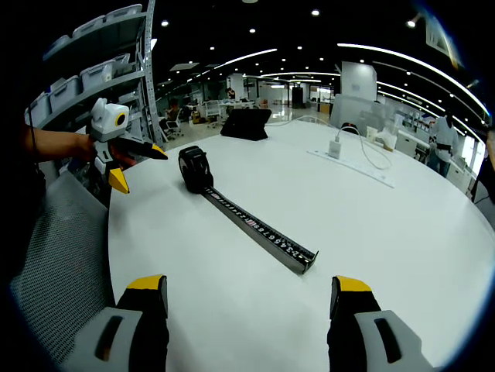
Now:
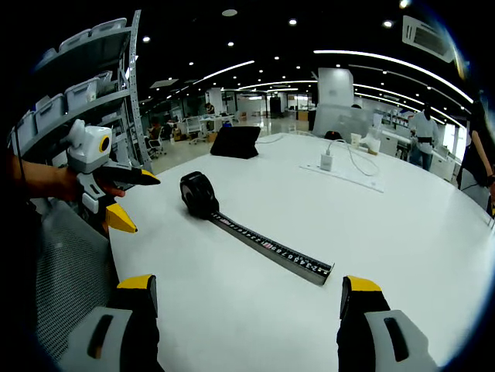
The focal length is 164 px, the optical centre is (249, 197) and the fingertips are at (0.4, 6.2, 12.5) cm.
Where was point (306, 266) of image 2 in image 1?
[287, 250]
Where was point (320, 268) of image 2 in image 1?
[301, 255]
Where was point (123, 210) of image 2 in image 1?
[122, 174]
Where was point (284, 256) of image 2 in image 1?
[265, 237]
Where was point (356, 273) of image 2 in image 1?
[347, 273]
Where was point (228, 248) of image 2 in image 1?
[214, 222]
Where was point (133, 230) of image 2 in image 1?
[125, 191]
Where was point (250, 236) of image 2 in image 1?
[236, 212]
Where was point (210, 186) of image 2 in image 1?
[205, 160]
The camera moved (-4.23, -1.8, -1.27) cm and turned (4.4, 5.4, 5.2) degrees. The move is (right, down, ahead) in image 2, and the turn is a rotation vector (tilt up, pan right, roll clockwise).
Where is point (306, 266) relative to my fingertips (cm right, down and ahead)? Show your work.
Match in image 1: (287, 250)
Lens distortion: too large to triangulate
Depth by eye ≈ 19.6 cm
Right of the camera ≈ 7.6 cm
Down from the camera ≈ 9.1 cm
Offset = (right, down, depth) − fingertips = (7.6, 9.1, 19.6) − (0.4, 6.2, 12.5) = (7.2, 2.9, 7.1) cm
Between the fingers? no
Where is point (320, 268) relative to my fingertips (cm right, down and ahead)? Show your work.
Match in image 1: (301, 255)
Lens distortion: too large to triangulate
Depth by eye ≈ 18.7 cm
Right of the camera ≈ 9.3 cm
Down from the camera ≈ 9.3 cm
Offset = (right, down, depth) − fingertips = (9.3, 9.3, 18.7) − (0.4, 6.2, 12.5) = (8.9, 3.1, 6.2) cm
Between the fingers? no
